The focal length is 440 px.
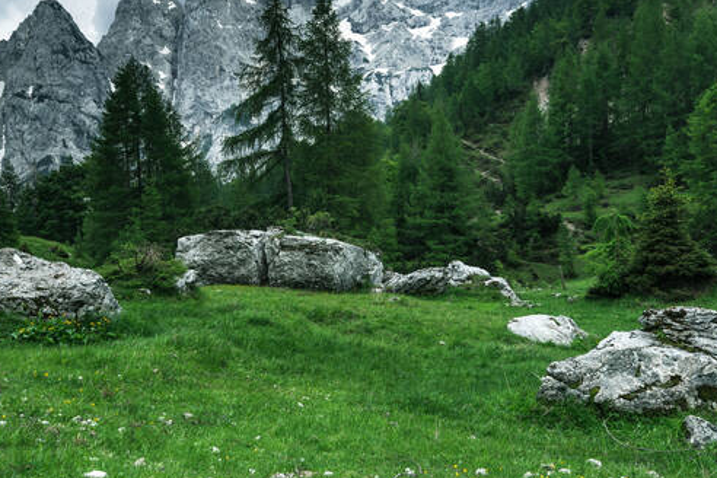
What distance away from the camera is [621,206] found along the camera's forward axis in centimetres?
5804

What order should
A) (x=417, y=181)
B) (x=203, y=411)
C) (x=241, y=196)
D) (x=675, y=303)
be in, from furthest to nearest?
1. (x=417, y=181)
2. (x=241, y=196)
3. (x=675, y=303)
4. (x=203, y=411)

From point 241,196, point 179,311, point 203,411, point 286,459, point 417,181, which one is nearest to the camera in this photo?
point 286,459

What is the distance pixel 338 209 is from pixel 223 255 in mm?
11864

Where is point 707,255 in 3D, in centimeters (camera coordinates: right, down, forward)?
(1897, 79, 2608)

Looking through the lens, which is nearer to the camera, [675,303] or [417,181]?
[675,303]

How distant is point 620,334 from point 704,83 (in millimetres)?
75507

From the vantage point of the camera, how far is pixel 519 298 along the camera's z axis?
31.2 metres

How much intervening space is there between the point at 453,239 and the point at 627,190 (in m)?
37.4

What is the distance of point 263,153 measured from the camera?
3413cm

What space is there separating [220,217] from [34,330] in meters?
23.3

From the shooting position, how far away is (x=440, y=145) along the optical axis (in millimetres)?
48019

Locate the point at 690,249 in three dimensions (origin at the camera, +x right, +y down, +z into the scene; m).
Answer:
(18.23, 0.48, 26.28)

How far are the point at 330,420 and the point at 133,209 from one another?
31052 mm

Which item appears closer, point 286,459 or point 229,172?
point 286,459

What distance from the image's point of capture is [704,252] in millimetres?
26059

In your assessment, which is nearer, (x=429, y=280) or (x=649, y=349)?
(x=649, y=349)

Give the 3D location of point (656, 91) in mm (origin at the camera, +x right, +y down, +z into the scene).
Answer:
(46646, -23646, 72534)

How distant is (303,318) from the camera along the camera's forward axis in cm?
1760

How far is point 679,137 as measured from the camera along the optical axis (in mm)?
61361

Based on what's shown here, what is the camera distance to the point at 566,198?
71708 mm

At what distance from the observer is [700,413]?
1029 cm

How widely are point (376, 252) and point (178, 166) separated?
858 inches
